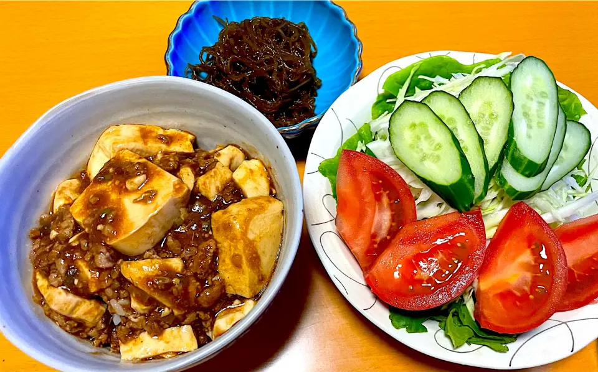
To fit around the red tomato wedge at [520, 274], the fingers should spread 0.04 meters.
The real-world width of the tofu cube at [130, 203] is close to 0.05 meters.
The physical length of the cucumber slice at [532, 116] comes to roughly 0.06 meters.
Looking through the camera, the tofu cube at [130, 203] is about 0.22 meters away.
